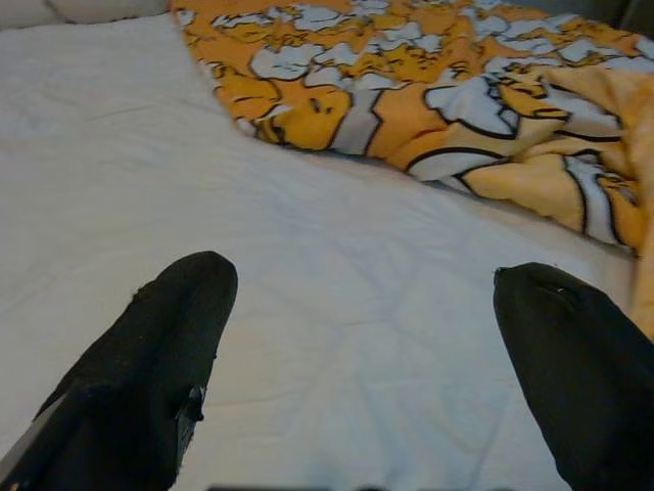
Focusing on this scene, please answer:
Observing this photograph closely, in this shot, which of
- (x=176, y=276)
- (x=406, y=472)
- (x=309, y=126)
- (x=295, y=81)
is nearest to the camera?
(x=176, y=276)

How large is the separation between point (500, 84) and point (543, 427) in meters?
0.476

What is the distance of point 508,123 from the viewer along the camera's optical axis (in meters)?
0.417

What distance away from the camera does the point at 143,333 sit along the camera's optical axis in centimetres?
6.6

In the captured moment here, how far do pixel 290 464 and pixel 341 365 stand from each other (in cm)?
7.1

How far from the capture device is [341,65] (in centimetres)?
68.8

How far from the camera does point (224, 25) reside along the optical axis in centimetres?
88.3

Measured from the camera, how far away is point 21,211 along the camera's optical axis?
0.412 meters

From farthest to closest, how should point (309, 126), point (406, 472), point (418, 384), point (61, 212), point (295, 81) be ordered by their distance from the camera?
point (295, 81), point (309, 126), point (61, 212), point (418, 384), point (406, 472)

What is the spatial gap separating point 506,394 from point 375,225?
0.185 metres

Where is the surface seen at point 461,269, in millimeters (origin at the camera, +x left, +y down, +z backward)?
(-111, 20, -357)

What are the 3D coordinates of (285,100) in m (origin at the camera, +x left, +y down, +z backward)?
(0.066, -0.209, -0.599)

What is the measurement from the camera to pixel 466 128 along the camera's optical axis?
1.353 feet

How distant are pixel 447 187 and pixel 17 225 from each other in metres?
0.426

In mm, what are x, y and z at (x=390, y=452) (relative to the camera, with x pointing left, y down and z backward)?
(-36, 126, -254)

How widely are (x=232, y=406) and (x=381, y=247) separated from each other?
0.186 metres

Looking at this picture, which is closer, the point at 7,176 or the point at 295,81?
the point at 7,176

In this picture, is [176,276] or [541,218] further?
[541,218]

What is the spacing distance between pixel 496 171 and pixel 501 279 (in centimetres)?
34.5

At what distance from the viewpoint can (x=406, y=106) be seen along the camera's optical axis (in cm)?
44.0

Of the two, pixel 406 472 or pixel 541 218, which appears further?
pixel 541 218

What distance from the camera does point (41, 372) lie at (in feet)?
0.919

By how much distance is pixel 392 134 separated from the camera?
1.438 feet
